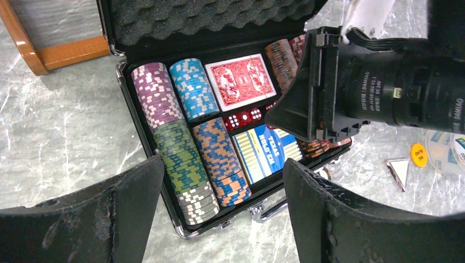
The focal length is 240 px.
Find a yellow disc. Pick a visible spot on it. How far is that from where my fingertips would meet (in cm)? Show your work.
Where the fingertips would meet: pixel (222, 160), depth ≈ 14.9 cm
Yellow disc: pixel (419, 155), depth ≈ 49.1 cm
Forward = object depth - fingertip depth = 49.1 - 14.9 = 34.2 cm
Right of the fingertips ≈ 39.9 cm
Down from the fingertips ≈ 3.1 cm
Straight-line distance = √(forward² + right² + down²) = √(34.2² + 39.9² + 3.1²) = 52.6 cm
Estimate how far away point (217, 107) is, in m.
0.281
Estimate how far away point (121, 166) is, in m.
0.267
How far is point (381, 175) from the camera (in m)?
0.437
